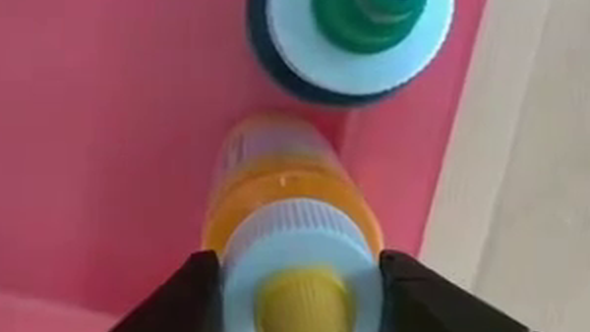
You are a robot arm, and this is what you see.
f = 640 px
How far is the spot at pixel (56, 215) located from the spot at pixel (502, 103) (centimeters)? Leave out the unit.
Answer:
14.0
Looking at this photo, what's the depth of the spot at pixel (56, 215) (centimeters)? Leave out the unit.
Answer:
19.3
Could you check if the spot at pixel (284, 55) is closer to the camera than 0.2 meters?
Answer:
yes
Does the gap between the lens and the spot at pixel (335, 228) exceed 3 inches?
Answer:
yes
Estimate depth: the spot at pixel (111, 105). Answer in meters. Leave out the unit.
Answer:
0.188
